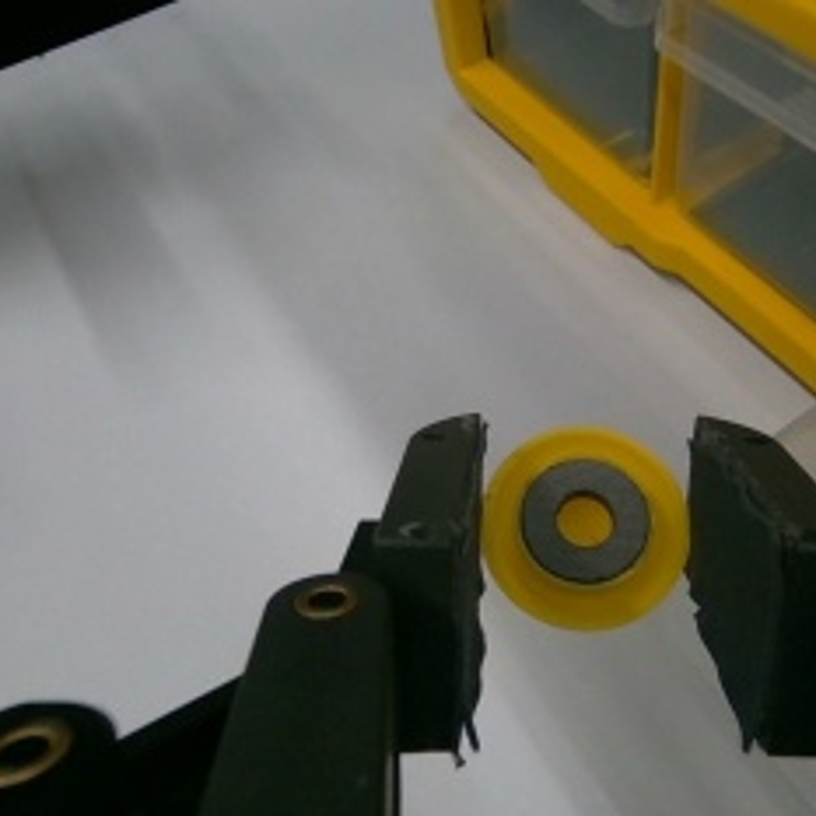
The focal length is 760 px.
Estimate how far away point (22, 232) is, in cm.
34.5
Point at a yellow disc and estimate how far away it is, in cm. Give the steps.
Pixel: (600, 604)
Edge pixels: (586, 429), (586, 628)
Size in pixels = 628 - 429 = 199 px
Actual size ~ 2.4 cm
Distance = focal length * actual size / size in pixels = 760 * 2.4 / 199 = 9.2 cm
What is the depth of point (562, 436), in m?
0.093
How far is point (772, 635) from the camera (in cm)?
7.2
